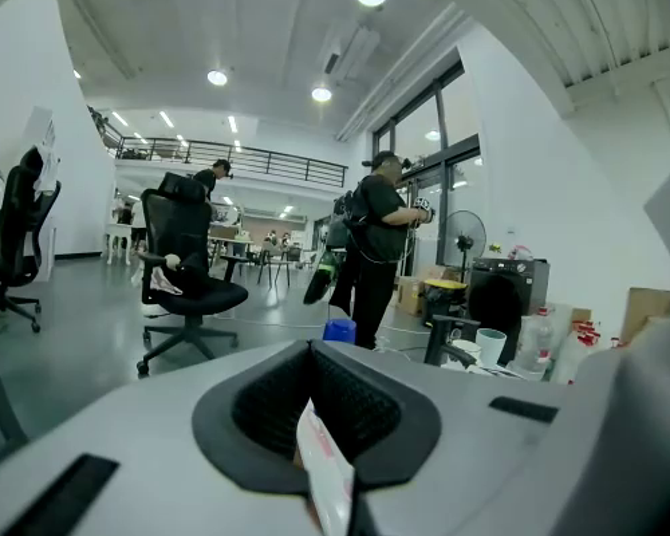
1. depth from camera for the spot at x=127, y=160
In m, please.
~3.764 m.
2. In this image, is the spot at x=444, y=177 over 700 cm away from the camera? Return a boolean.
False
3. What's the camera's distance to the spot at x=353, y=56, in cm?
~328.4 cm.
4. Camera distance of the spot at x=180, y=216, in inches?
~43.3 in.
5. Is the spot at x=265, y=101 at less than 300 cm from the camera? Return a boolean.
False
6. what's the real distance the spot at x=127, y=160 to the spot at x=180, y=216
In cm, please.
~655.2 cm.
